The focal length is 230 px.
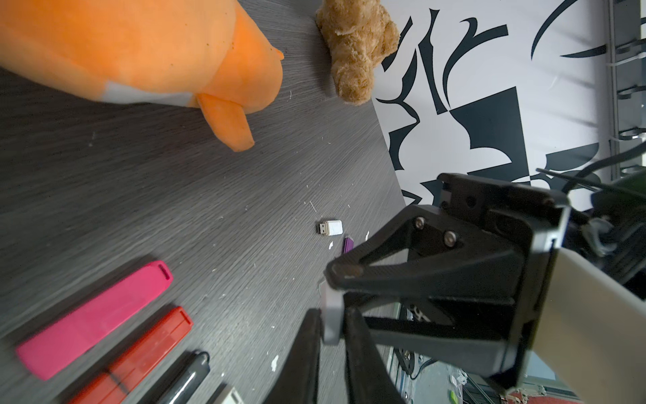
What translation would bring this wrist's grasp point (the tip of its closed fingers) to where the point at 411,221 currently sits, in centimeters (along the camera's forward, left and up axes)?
(3.6, -4.8, 3.6)

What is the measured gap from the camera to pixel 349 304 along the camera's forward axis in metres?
0.11

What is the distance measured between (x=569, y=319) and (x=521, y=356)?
0.103 ft

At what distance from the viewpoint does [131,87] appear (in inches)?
3.73

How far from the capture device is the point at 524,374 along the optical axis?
0.12 metres

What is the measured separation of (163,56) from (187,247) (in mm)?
112

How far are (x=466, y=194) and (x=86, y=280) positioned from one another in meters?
0.21

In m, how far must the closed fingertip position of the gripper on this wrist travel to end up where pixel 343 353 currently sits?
0.23

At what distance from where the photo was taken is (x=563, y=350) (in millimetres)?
97

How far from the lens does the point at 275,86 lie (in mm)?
198

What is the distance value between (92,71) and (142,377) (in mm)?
140

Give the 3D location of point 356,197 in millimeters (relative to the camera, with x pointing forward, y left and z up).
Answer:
(396, -47, -5)

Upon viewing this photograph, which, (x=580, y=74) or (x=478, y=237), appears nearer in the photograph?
(x=478, y=237)

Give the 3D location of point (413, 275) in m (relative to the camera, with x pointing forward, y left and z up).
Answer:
(0.092, -0.034, -0.031)

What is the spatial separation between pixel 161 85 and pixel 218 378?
17.6 cm

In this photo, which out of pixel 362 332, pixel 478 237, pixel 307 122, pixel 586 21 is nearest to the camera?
pixel 362 332

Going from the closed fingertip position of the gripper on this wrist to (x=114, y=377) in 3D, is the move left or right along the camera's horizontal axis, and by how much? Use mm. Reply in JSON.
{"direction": "left", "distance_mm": 107}

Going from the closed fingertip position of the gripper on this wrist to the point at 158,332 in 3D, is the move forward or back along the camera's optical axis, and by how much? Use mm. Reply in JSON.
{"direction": "forward", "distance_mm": 34}

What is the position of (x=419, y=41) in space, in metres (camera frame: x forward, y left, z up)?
(0.534, -0.212, 0.338)

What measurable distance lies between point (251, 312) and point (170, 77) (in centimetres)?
16.7

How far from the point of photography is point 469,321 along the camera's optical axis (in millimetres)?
109

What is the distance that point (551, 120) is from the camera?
0.49 metres

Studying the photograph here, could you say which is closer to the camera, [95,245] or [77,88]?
[77,88]

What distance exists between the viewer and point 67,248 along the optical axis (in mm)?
112

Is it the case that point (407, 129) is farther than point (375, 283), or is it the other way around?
point (407, 129)

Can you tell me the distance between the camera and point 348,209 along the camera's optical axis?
0.36 meters

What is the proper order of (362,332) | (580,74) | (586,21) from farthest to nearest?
(580,74)
(586,21)
(362,332)
